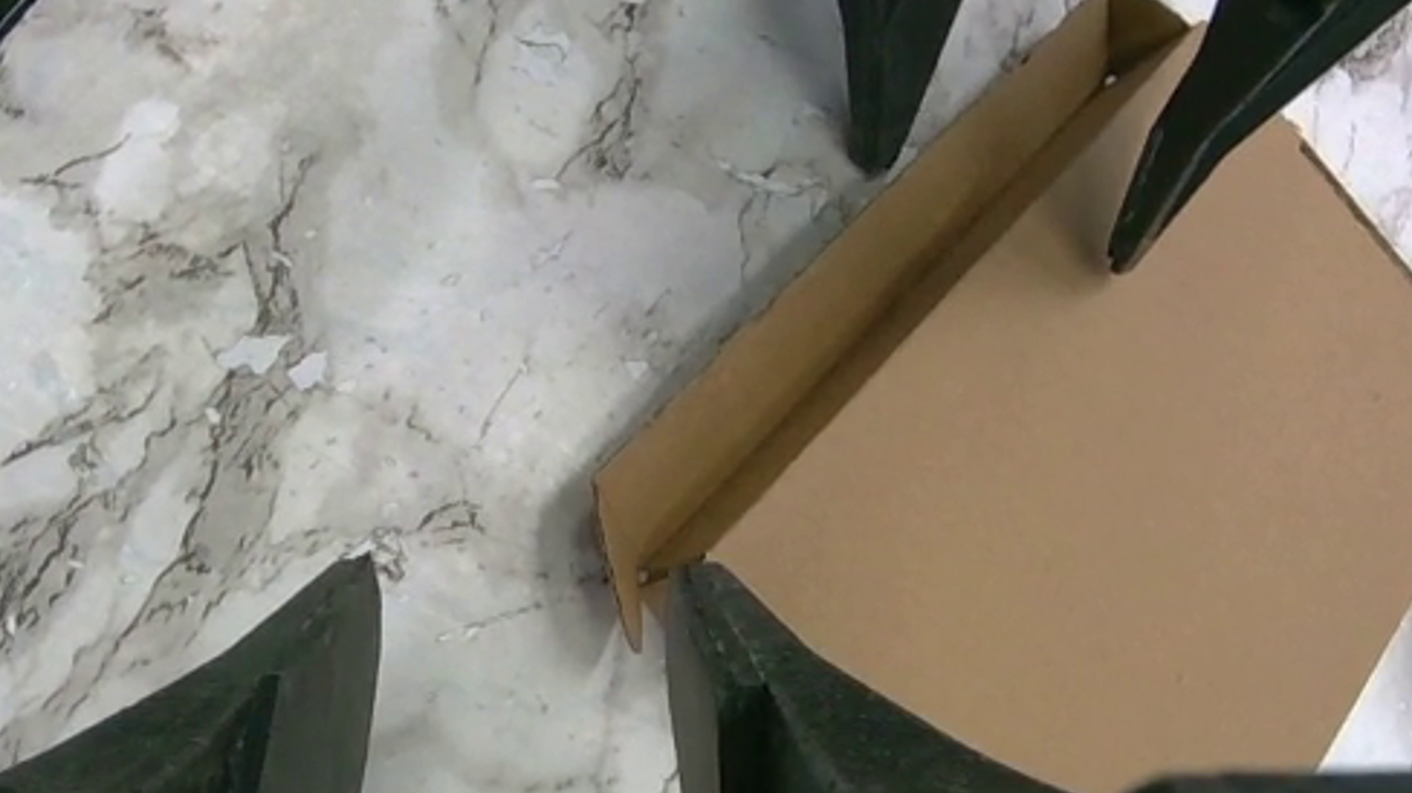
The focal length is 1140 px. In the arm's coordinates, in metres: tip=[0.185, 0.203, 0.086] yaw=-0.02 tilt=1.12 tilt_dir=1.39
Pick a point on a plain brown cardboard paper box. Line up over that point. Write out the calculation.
Plain brown cardboard paper box: at (1124, 525)
Going straight down, the gripper lands at: (403, 618)
Error right in the image ≈ 0.145 m
Error up in the image ≈ 0.019 m
Image right, in the arm's axes = (cos(yaw), sin(yaw)) = (cos(-0.02), sin(-0.02)) = (1.000, -0.020)
Image up, in the arm's axes = (-sin(yaw), cos(yaw)) = (0.020, 1.000)
Move = error right × image right + error up × image up = 0.145 × (1.000, -0.020) + 0.019 × (0.020, 1.000) = (0.145, 0.016) m
New position = tip + move = (0.185, 0.203) + (0.145, 0.016) = (0.330, 0.219) m
Length of the move = √(0.145² + 0.016²) = 0.146 m
Already lined up (within 0.02 m)? 0.146 ≥ 0.02, so no
